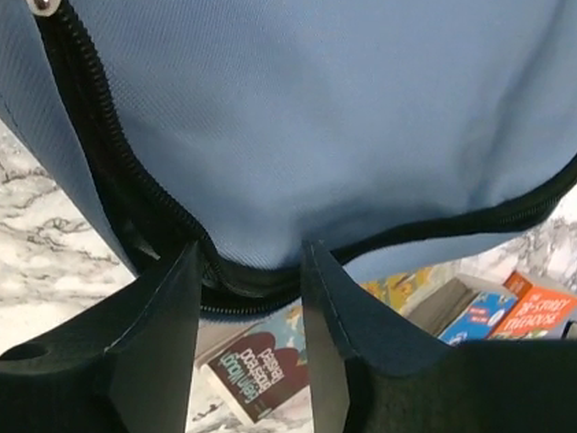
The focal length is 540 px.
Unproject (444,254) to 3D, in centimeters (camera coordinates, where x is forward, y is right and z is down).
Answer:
(24.7, 7.1, 1.7)

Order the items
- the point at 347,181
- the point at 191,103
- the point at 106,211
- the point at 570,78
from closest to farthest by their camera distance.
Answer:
the point at 106,211 → the point at 191,103 → the point at 347,181 → the point at 570,78

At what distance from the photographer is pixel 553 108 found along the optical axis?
255mm

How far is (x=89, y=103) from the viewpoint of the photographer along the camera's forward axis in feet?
0.381

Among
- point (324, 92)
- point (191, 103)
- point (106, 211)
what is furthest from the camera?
point (324, 92)

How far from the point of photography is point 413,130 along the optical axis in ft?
0.778

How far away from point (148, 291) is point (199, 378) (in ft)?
0.881

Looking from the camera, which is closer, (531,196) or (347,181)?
(347,181)

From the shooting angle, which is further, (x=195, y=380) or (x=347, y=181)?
(x=195, y=380)

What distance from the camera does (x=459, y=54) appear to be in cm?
23.5

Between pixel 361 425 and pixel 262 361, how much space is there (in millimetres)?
276

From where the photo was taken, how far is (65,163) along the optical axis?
123 millimetres

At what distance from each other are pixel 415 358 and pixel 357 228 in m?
0.160

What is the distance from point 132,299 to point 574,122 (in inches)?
9.35

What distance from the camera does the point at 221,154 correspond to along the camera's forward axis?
0.578 ft

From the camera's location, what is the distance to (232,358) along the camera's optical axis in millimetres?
306

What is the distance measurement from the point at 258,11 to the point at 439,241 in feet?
0.424

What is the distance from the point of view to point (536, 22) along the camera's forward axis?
24.8cm

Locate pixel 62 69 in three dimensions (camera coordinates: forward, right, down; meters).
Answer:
(0.109, -0.047, -0.031)

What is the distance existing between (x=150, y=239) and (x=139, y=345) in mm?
61

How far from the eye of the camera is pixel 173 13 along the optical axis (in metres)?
0.151

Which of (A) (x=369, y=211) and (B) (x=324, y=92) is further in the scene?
(A) (x=369, y=211)

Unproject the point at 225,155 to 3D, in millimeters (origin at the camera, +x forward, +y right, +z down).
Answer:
(178, -21, -20)
